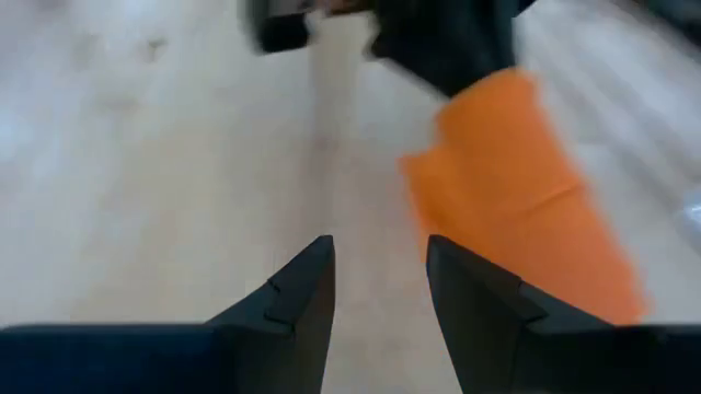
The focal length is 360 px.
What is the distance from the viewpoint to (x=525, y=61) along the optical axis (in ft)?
1.063

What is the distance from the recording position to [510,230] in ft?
0.465

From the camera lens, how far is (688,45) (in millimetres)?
383

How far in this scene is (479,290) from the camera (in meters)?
0.073

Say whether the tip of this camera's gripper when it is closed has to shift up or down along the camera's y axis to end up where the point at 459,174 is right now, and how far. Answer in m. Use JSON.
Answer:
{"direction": "up", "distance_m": 0.027}

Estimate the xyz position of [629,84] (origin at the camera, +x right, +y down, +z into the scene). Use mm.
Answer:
(254, -100, 317)

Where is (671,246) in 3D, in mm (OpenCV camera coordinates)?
(186, 30, 202)

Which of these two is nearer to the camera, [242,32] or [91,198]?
[91,198]

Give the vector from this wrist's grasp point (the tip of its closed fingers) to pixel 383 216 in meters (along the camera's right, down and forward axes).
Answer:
(0.009, -0.007, 0.085)

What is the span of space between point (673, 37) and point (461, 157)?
424 millimetres

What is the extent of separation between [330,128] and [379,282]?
0.370 feet

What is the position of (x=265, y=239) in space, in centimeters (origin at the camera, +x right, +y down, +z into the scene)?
(-4.2, 2.2, 17.7)

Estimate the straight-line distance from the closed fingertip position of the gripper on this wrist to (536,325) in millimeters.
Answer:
55

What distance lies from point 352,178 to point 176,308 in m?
0.112

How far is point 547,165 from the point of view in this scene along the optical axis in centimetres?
14.0

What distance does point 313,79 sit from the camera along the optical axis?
0.270m

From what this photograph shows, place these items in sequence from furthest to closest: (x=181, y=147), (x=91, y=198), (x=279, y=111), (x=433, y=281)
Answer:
(x=279, y=111)
(x=181, y=147)
(x=91, y=198)
(x=433, y=281)

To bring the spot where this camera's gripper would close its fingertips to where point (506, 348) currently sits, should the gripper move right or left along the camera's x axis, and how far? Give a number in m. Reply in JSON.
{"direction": "right", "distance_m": 0.018}

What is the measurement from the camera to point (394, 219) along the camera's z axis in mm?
194

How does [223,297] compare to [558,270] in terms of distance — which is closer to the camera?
[558,270]

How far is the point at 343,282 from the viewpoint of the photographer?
167mm

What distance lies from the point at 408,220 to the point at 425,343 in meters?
0.065

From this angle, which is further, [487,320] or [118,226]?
[118,226]

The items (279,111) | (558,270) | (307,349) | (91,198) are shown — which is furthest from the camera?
(279,111)

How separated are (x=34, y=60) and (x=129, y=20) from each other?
81mm

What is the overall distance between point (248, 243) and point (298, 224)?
2.7 cm

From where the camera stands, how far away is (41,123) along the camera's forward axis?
0.212m
